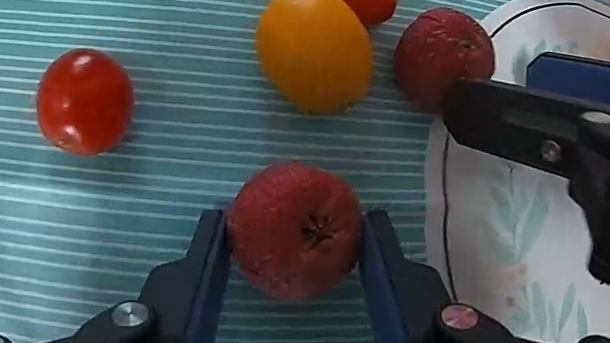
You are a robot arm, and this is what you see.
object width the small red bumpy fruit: 3.1 centimeters
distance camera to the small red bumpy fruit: 10.4 centimeters
